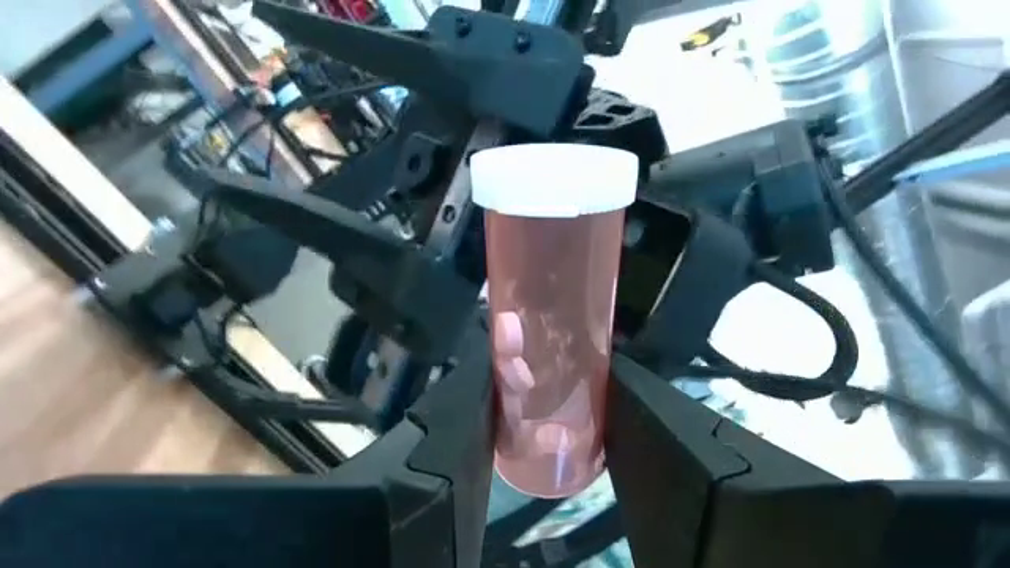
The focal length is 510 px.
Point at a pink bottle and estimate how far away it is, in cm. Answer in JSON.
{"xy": [553, 188], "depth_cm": 7.6}
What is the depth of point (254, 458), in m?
0.564
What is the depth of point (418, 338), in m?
0.159
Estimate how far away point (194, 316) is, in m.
0.535
